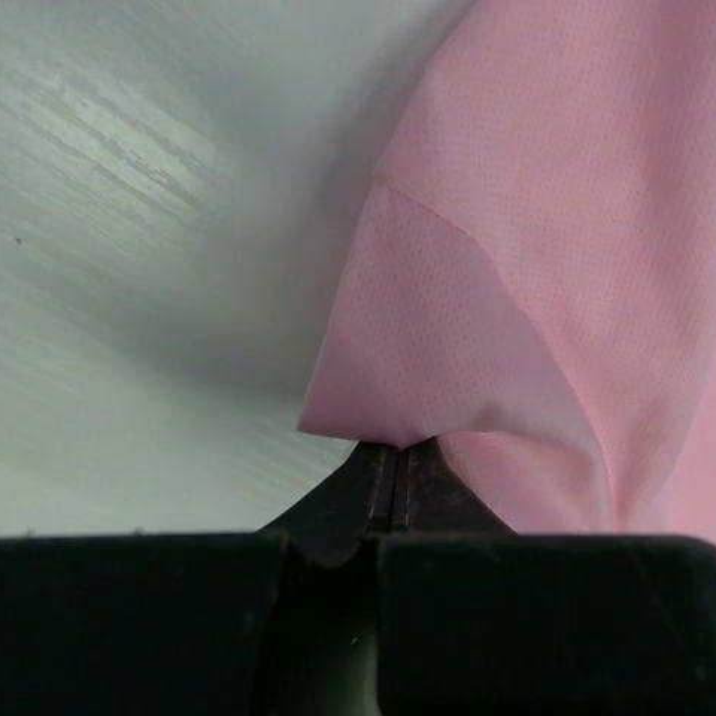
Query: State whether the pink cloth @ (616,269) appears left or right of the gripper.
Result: right
